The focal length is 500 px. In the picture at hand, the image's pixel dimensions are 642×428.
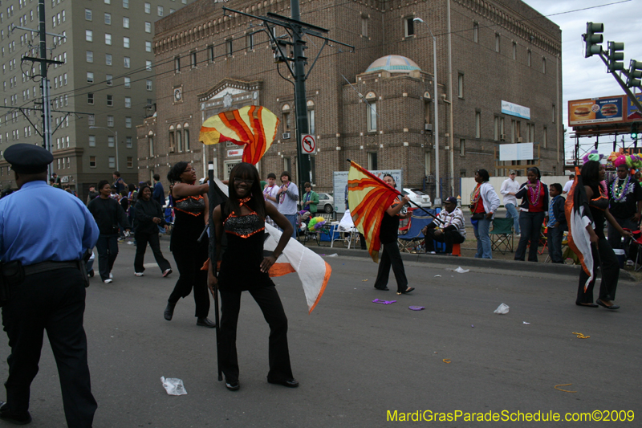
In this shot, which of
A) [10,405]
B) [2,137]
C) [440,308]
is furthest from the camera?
[2,137]

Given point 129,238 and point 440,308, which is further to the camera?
point 129,238

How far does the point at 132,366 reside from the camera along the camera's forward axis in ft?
15.4

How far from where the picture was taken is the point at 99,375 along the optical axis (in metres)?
4.48

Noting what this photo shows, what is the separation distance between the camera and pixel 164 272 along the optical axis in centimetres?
948

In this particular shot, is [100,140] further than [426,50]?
Yes

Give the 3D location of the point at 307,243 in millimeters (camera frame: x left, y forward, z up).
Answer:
(388, 14578, -871)

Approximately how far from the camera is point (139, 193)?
9734mm

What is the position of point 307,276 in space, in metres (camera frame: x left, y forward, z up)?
(0.12, 4.63, -0.58)

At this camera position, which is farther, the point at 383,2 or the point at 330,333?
the point at 383,2

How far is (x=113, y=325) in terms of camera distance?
616 cm

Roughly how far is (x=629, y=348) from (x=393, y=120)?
27449mm

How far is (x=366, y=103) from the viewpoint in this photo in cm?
3231

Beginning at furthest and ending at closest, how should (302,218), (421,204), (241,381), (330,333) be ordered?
(421,204), (302,218), (330,333), (241,381)

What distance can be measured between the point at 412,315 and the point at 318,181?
2845 cm

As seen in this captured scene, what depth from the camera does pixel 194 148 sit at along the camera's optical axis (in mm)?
42500

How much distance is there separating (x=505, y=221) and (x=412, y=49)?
26.2 meters

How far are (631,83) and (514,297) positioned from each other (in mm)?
11938

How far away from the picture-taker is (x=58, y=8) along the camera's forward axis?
62.1 metres

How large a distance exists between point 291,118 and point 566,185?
80.5 feet

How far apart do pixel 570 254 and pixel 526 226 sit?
3.11 ft

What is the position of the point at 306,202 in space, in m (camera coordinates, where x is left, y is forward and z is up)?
(0.42, 14.82, 0.33)

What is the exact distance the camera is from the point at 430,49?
111 feet
